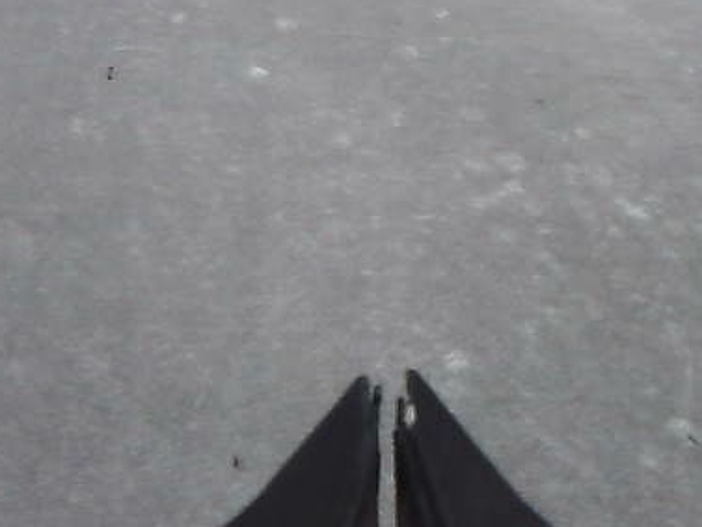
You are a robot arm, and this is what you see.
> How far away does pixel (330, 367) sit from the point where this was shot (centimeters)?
about 29.2 centimeters
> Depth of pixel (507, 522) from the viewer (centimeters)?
about 8.8 centimeters
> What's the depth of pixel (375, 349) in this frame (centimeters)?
about 30.2 centimeters
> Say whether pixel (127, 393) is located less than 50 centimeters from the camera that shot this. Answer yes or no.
yes
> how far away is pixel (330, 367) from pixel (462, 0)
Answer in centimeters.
about 39.2 centimeters
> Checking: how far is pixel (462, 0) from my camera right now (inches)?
about 23.6 inches
